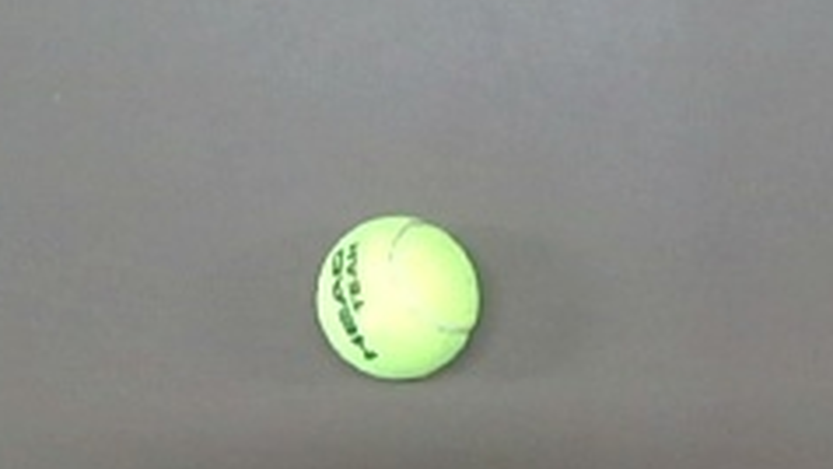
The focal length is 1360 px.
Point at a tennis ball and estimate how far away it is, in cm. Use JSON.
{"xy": [400, 295], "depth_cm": 53.5}
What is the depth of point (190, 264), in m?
0.593
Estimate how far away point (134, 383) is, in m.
0.601
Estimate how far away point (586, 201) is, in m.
0.584
